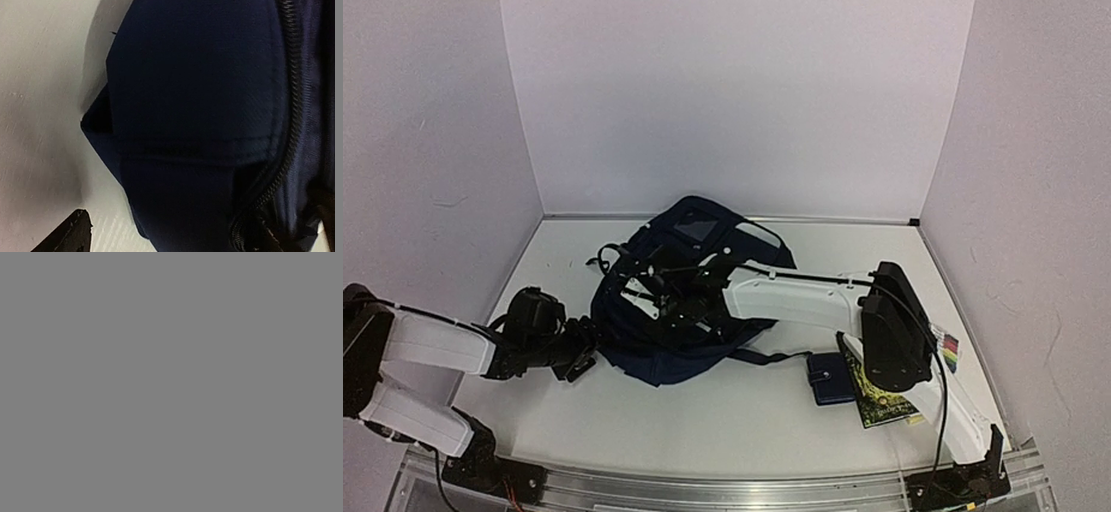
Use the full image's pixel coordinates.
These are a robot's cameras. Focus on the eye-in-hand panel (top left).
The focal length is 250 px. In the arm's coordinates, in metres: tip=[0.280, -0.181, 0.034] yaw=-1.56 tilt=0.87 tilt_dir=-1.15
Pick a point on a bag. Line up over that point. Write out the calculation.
Bag: pixel (198, 70)
Going straight down, the gripper lands at: (171, 220)
Offset right in the image: about -0.002 m
Offset up in the image: about 0.061 m
Image right, in the arm's axes = (cos(yaw), sin(yaw)) = (cos(-1.56), sin(-1.56)) = (0.011, -1.000)
Image up, in the arm's axes = (-sin(yaw), cos(yaw)) = (1.000, 0.011)
Move = offset right * image right + offset up * image up = -0.002 * (0.011, -1.000) + 0.061 * (1.000, 0.011) = (0.061, 0.003) m
Goal = tip + move = (0.280, -0.181) + (0.061, 0.003) = (0.341, -0.178) m
Length of the move = sqrt(0.061^2 + 0.003^2) = 0.061 m
Lined up already (within 0.02 m)? 0.061 >= 0.02, so no
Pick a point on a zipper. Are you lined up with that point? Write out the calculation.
Zipper: pixel (293, 55)
Going straight down, the gripper lands at: (171, 220)
Offset right in the image: about 0.015 m
Offset up in the image: about 0.066 m
Image right, in the arm's axes = (cos(yaw), sin(yaw)) = (cos(-1.56), sin(-1.56)) = (0.011, -1.000)
Image up, in the arm's axes = (-sin(yaw), cos(yaw)) = (1.000, 0.011)
Move = offset right * image right + offset up * image up = 0.015 * (0.011, -1.000) + 0.066 * (1.000, 0.011) = (0.066, -0.014) m
Goal = tip + move = (0.280, -0.181) + (0.066, -0.014) = (0.346, -0.195) m
Length of the move = sqrt(0.066^2 + (-0.014)^2) = 0.067 m
Lined up (within 0.02 m)? 0.067 >= 0.02, so no
